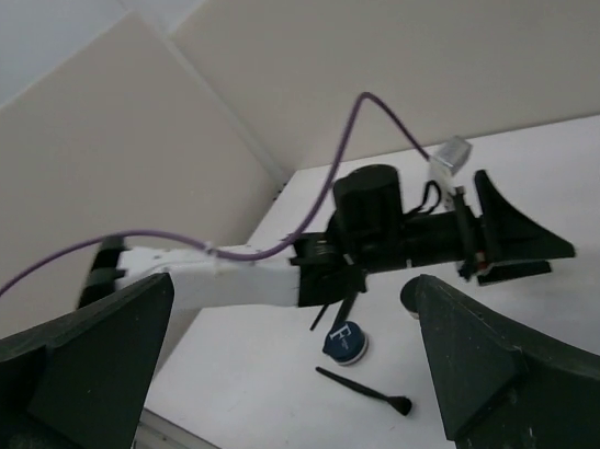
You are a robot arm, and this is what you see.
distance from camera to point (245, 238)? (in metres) 1.156 m
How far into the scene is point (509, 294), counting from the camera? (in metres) 0.564 m
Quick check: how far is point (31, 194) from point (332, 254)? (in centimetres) 64.2 cm
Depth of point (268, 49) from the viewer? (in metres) 0.928 m
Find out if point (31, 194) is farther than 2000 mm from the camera no
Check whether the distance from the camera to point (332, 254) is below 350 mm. no
